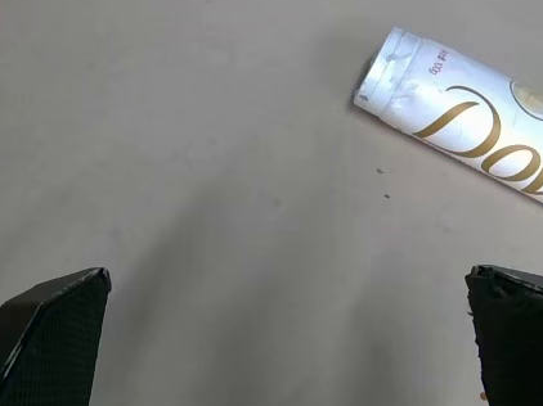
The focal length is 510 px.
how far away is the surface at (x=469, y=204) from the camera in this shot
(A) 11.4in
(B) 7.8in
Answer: (B) 7.8in
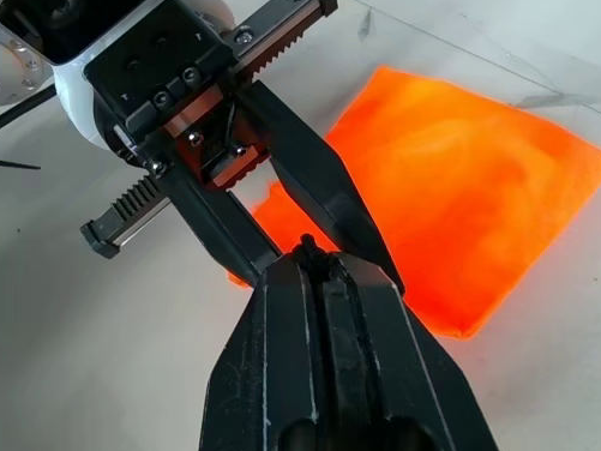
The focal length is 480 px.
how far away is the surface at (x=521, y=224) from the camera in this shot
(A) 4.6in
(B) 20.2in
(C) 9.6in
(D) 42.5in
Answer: (C) 9.6in
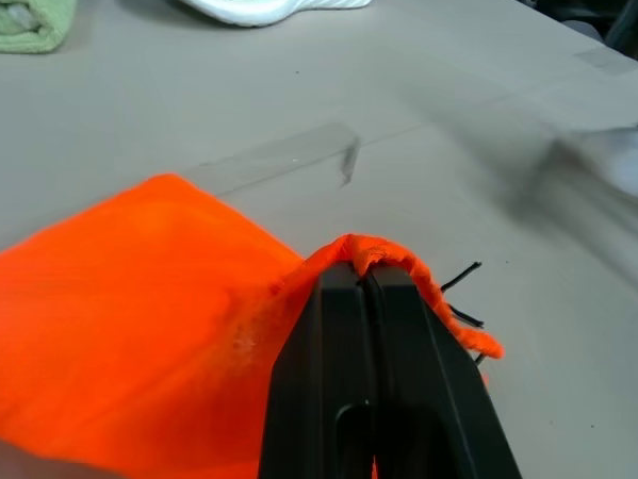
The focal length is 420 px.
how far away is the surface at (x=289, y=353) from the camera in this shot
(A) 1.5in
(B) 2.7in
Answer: (B) 2.7in
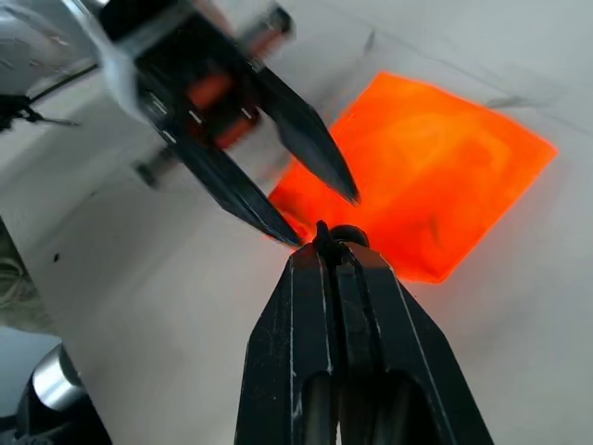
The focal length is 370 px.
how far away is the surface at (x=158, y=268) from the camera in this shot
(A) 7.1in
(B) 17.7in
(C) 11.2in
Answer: (C) 11.2in
